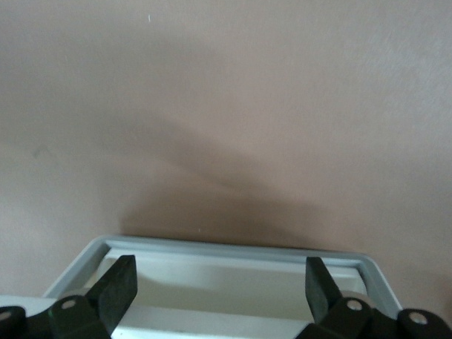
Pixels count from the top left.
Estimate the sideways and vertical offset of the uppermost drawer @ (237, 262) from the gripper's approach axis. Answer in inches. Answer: 0.3 to the right, then 1.7 down
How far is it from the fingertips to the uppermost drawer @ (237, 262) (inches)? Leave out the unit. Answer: 4.8
